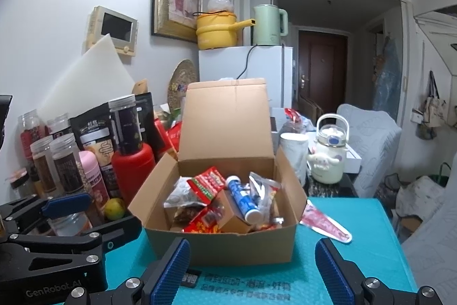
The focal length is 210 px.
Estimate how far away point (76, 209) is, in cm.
15.0
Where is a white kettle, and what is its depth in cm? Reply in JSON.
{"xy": [328, 157], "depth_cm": 51.3}
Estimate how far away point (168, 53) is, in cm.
80.0
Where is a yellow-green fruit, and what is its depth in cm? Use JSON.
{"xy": [114, 208], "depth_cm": 39.9}
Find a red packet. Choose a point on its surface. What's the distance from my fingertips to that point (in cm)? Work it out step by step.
Where the fingertips would meet: pixel (254, 240), depth ≈ 12.9 cm
Red packet: pixel (209, 183), depth ≈ 40.3 cm
Ahead = object depth - fingertip depth = 40.3 - 12.9 = 27.4 cm
Right of the fingertips ≈ -8.7 cm
Down from the fingertips ≈ -3.5 cm
Total distance = sqrt(ahead^2 + right^2 + down^2) = sqrt(27.4^2 + (-8.7)^2 + (-3.5)^2) = 29.0 cm
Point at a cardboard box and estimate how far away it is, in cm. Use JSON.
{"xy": [226, 123], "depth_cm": 50.0}
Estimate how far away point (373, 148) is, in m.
0.590
